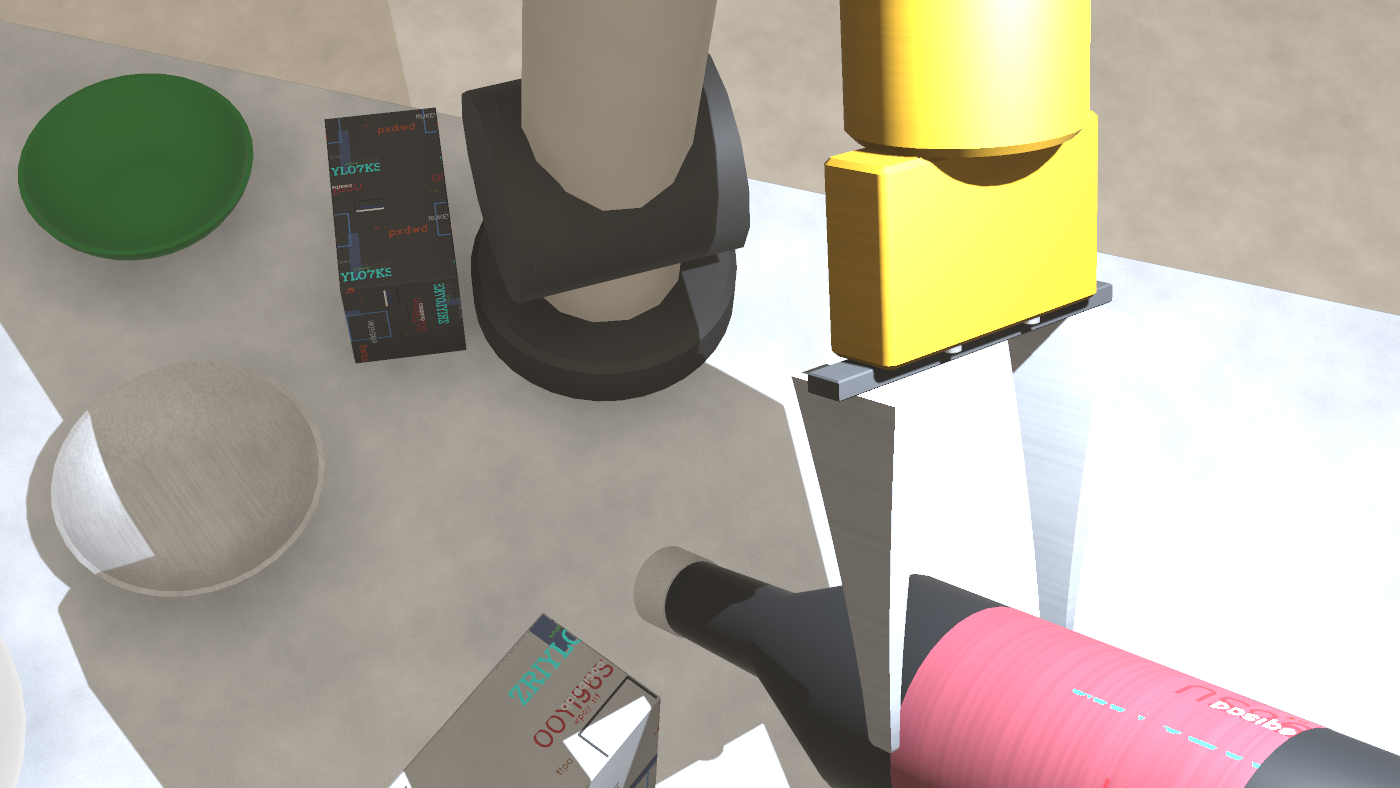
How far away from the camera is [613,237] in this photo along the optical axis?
0.928m

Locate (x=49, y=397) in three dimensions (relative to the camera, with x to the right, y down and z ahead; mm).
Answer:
(-344, 2, 1013)

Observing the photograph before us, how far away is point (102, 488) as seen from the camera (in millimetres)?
975

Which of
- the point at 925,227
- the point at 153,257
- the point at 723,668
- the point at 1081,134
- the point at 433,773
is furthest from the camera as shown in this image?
the point at 153,257

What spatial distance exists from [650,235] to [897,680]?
0.418 m

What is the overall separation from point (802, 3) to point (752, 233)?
1.245 meters

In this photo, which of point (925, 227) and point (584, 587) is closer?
point (925, 227)

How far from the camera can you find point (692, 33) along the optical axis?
803 millimetres

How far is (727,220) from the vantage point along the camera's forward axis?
945mm

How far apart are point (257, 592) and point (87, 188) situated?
0.277 metres

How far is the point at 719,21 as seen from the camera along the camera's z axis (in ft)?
7.389

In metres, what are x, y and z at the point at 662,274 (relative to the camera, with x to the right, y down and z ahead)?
(-0.020, -0.062, 0.997)

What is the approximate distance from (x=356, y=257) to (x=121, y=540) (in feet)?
0.607

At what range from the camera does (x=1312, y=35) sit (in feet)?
7.472

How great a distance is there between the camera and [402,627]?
95.2 cm

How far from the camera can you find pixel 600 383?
1.005m

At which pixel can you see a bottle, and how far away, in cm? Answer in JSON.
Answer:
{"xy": [993, 695], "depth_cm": 55.2}

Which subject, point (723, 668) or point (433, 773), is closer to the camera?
point (433, 773)
